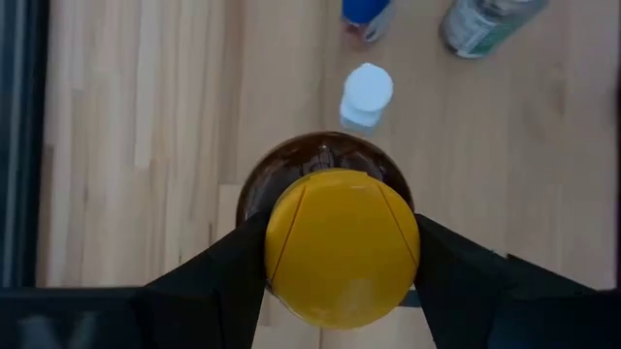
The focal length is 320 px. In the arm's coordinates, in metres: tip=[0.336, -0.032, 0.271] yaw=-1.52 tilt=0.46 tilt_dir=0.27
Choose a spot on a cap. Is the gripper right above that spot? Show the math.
Cap: pixel (367, 93)
Spot straight below the gripper: (341, 232)
Error right in the picture ≈ 0.019 m
Error up in the picture ≈ 0.105 m
Picture right, in the arm's axes = (cos(yaw), sin(yaw)) = (cos(-1.52), sin(-1.52)) = (0.051, -0.999)
Picture up, in the arm's axes = (-sin(yaw), cos(yaw)) = (0.999, 0.051)
Move = error right * picture right + error up * picture up = 0.019 * (0.051, -0.999) + 0.105 * (0.999, 0.051) = (0.106, -0.014) m
Target = tip + move = (0.336, -0.032) + (0.106, -0.014) = (0.442, -0.046) m
Distance to move = sqrt(0.106^2 + (-0.014)^2) = 0.107 m
Lined up (within 0.02 m)? 0.107 >= 0.02, so no
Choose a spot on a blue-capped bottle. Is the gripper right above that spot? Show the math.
Blue-capped bottle: pixel (367, 27)
Spot straight below the gripper: (341, 232)
Error right in the picture ≈ 0.023 m
Error up in the picture ≈ 0.176 m
Picture right, in the arm's axes = (cos(yaw), sin(yaw)) = (cos(-1.52), sin(-1.52)) = (0.051, -0.999)
Picture up, in the arm's axes = (-sin(yaw), cos(yaw)) = (0.999, 0.051)
Move = error right * picture right + error up * picture up = 0.023 * (0.051, -0.999) + 0.176 * (0.999, 0.051) = (0.177, -0.014) m
Target = tip + move = (0.336, -0.032) + (0.177, -0.014) = (0.513, -0.046) m
Distance to move = sqrt(0.177^2 + (-0.014)^2) = 0.178 m
Lined up (within 0.02 m)? 0.178 >= 0.02, so no
